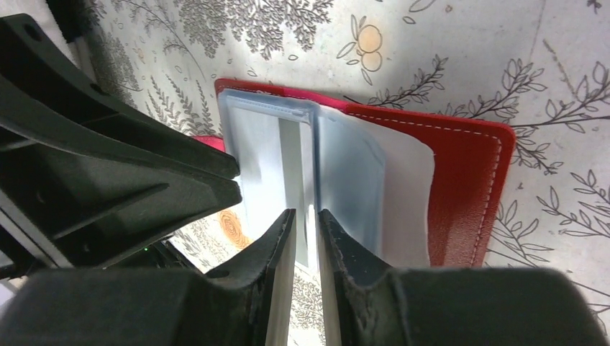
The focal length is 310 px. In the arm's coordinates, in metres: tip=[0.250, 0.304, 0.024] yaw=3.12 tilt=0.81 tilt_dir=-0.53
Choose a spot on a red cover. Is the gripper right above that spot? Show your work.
Red cover: at (471, 144)
Going straight down, the gripper lands at: (314, 209)
Gap right in the image ≈ 0.059 m
Gap up in the image ≈ 0.048 m
Image right, in the arm's axes = (cos(yaw), sin(yaw)) = (cos(3.12), sin(3.12)) = (-1.000, 0.022)
Image up, in the arm's axes = (-sin(yaw), cos(yaw)) = (-0.022, -1.000)
Move = gap right × image right + gap up × image up = 0.059 × (-1.000, 0.022) + 0.048 × (-0.022, -1.000) = (-0.060, -0.047) m
Goal = tip + move = (0.250, 0.304) + (-0.060, -0.047) = (0.190, 0.257) m
Distance to move = √((-0.060)² + (-0.047)²) = 0.076 m
Lined up (within 0.02 m)? 0.076 ≥ 0.02, so no
